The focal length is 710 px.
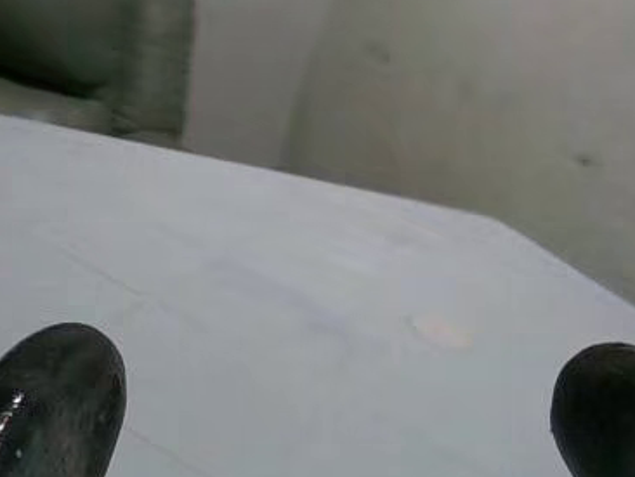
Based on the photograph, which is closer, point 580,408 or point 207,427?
point 580,408

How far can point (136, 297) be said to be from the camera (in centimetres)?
40.1

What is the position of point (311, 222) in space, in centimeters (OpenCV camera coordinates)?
(-0.6, -1.4, 68.9)

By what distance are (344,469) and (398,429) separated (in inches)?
2.33

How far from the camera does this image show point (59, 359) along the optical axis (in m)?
0.084

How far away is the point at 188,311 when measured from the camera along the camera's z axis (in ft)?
1.331

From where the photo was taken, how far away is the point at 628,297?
0.949 meters

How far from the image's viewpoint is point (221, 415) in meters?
0.312

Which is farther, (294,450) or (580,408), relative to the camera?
(294,450)

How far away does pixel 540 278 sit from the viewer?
78.8 cm

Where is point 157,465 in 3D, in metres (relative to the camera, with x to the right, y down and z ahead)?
(-0.061, 0.087, 0.262)

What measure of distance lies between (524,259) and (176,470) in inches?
25.35

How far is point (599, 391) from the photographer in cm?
9.2

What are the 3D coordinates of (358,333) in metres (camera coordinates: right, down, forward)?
(0.027, 0.063, 0.458)

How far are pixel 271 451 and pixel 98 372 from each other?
220mm

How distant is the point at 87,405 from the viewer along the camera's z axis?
0.276ft

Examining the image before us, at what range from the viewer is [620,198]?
3.225ft

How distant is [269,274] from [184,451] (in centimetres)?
24.0

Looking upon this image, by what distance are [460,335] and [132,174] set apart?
336 mm
